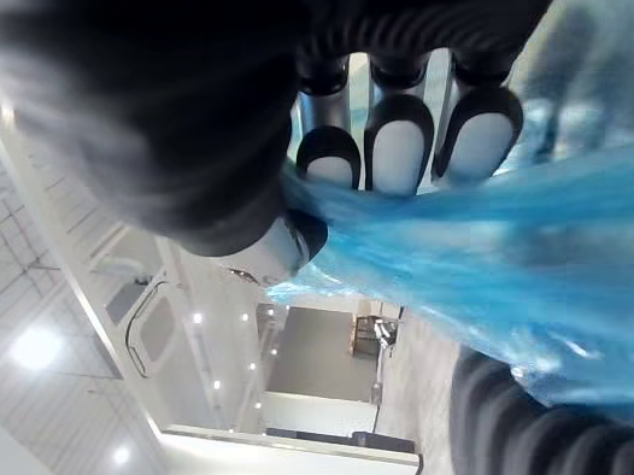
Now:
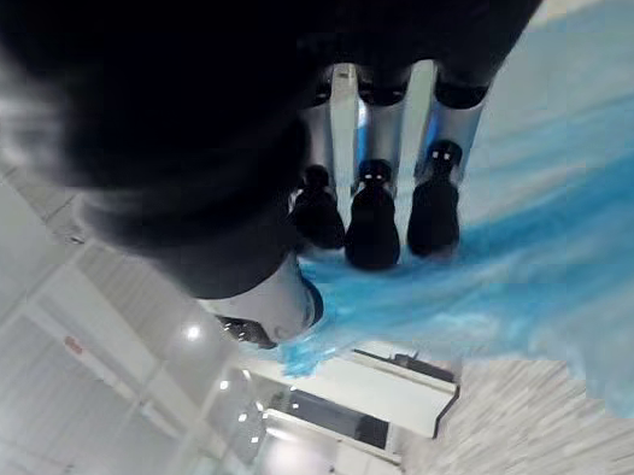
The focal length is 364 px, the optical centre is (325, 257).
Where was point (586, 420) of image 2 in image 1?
hidden
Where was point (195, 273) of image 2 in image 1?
on the gripper
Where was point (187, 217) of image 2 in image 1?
on the gripper
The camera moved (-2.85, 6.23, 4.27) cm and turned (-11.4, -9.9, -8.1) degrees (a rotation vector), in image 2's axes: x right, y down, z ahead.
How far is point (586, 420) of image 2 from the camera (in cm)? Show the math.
In image 1: hidden, so can't triangulate
Estimated depth ≈ 130.7 cm
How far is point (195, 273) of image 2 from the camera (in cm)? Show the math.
In image 1: it moves with the camera, so can't triangulate
Estimated depth ≈ 9.2 cm
